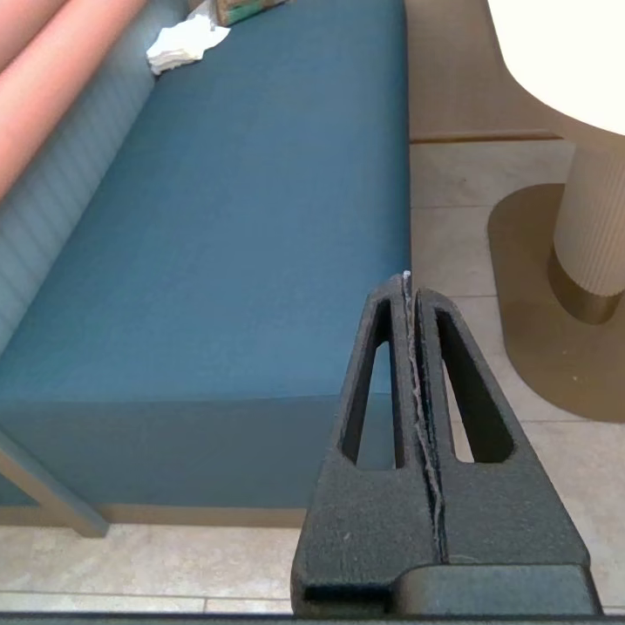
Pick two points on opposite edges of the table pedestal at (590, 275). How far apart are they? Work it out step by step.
Real span ≈ 47.6 cm
Edge pixels: (573, 163), (614, 421)
Span in pixels = √((614 - 573)² + (421 - 163)²) = 261 px
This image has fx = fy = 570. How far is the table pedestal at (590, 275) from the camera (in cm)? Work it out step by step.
Distance = focal length × real span / span in pixels = 570 × 47.6 / 261 = 104.0 cm
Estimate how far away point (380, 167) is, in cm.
84.5
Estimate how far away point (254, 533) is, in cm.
93.5
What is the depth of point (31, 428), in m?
0.685
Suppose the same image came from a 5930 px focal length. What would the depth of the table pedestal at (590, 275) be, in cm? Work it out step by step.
Distance = focal length × real span / span in pixels = 5930 × 47.6 / 261 = 1081.5 cm
